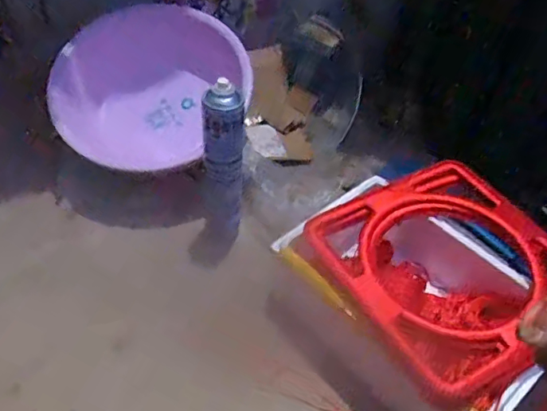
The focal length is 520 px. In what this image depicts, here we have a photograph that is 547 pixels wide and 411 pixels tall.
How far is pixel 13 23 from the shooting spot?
2.964 feet

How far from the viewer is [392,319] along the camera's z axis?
2.286 feet

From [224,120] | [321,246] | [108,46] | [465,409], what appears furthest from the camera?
[108,46]

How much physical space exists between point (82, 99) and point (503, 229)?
34.14 inches

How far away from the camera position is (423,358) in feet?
2.196

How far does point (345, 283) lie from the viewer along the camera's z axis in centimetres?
74.5

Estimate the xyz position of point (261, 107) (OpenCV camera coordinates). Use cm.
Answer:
(-2.7, -22.8, 123.0)

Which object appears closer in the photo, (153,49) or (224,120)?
(224,120)

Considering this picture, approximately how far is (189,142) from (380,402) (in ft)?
2.320

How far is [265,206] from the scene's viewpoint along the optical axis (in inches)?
39.00

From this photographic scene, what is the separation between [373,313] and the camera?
705 mm

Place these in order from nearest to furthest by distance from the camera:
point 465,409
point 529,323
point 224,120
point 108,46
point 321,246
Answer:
point 529,323
point 465,409
point 321,246
point 224,120
point 108,46

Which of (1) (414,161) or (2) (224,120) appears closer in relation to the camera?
(2) (224,120)

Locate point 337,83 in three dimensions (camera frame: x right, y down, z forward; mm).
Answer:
(138, -263, 1142)

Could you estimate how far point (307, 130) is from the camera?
124.4 cm

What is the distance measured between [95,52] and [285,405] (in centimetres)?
79.6

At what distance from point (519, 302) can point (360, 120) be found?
0.543m

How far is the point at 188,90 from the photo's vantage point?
115.9 centimetres

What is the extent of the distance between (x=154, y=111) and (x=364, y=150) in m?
0.494

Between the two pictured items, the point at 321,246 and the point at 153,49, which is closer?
the point at 321,246

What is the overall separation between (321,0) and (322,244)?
52.8cm

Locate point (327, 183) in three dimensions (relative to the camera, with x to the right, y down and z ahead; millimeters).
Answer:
(105, -42, 1013)

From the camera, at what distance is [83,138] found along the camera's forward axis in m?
1.177
